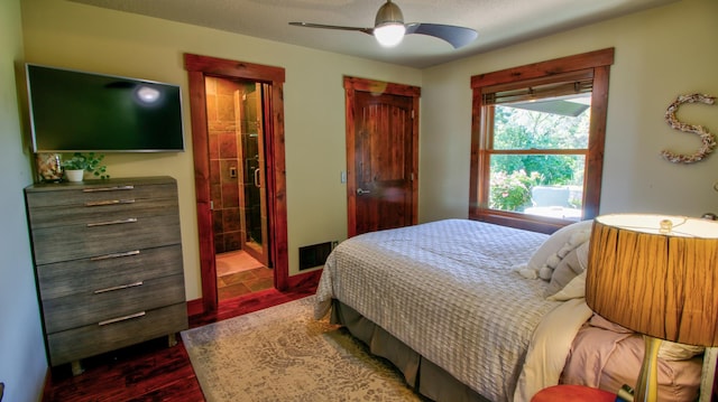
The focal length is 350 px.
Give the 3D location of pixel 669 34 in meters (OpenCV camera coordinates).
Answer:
(2.25, -1.21, 2.57)

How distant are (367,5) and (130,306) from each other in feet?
8.54

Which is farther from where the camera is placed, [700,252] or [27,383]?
[27,383]

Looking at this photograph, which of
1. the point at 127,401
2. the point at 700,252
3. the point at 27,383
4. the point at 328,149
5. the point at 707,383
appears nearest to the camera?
the point at 700,252

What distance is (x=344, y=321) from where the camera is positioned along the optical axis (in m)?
2.70

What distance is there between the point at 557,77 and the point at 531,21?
625mm

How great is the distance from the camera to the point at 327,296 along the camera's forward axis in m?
2.72

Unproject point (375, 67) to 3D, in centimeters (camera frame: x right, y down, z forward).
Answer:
(19, -152, 404)

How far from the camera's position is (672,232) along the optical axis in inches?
42.1

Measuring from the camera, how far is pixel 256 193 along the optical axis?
4836 mm

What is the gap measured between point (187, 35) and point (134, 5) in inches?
16.6

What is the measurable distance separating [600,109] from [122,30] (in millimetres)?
3794

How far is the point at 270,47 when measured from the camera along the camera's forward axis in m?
3.29

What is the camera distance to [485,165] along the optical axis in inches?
154

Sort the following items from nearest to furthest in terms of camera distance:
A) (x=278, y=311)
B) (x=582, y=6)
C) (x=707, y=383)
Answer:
(x=707, y=383) → (x=582, y=6) → (x=278, y=311)

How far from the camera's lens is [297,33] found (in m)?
3.06

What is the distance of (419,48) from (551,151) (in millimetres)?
1637

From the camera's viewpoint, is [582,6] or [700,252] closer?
[700,252]

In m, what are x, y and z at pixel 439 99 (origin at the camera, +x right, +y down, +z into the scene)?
(0.97, -1.23, 4.27)

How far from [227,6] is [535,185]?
315 centimetres

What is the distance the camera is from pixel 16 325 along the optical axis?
163 centimetres

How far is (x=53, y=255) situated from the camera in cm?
209

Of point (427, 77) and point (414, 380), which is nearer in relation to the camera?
point (414, 380)
